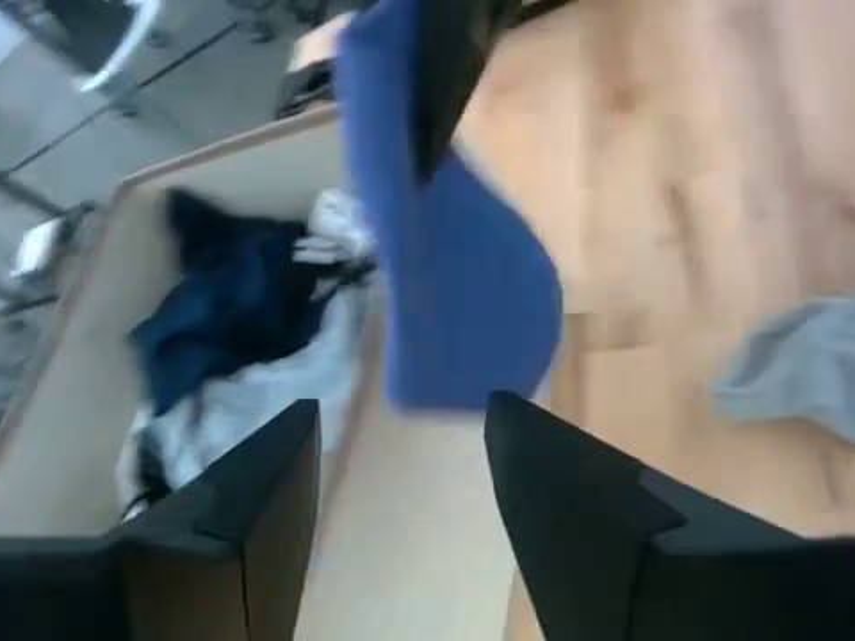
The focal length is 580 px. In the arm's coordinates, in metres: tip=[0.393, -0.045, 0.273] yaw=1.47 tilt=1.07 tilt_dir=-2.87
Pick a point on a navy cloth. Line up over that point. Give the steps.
Navy cloth: pixel (464, 259)
Going straight down, the gripper lands at: (672, 613)
Offset right in the image ~ 0.008 m (measured parallel to the ground, though from here the point appears left of the landing spot)
Offset up in the image ~ 0.054 m
Image right, in the arm's axes = (cos(yaw), sin(yaw)) = (cos(1.47), sin(1.47)) = (0.101, 0.995)
Image up, in the arm's axes = (-sin(yaw), cos(yaw)) = (-0.995, 0.101)
Move = offset right * image right + offset up * image up = 0.008 * (0.101, 0.995) + 0.054 * (-0.995, 0.101) = (-0.053, 0.013) m
Target = tip + move = (0.393, -0.045) + (-0.053, 0.013) = (0.340, -0.032) m
Distance to move = sqrt((-0.053)**2 + 0.013**2) = 0.055 m
Lined up to begin with (within 0.02 m)? 0.055 >= 0.02, so no
